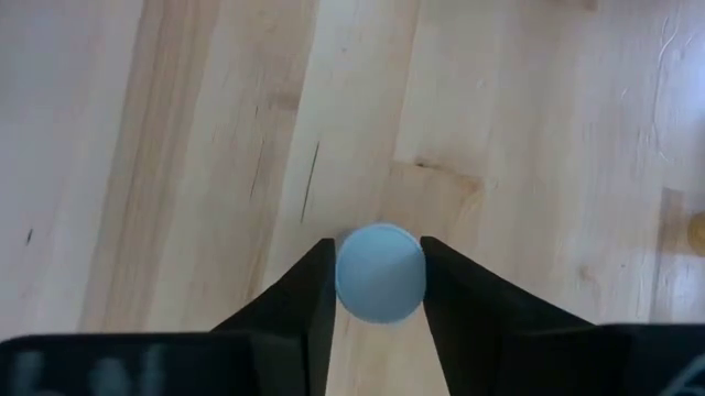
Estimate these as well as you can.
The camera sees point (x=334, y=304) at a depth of 93 mm.
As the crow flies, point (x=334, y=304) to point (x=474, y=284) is 36 mm.
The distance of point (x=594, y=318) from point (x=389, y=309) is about 122 mm.
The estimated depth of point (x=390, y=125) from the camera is 158 mm.
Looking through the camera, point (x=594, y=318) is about 158 mm away.
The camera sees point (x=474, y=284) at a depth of 74 mm.
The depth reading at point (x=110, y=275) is 145 mm.
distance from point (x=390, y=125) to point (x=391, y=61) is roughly 30 mm
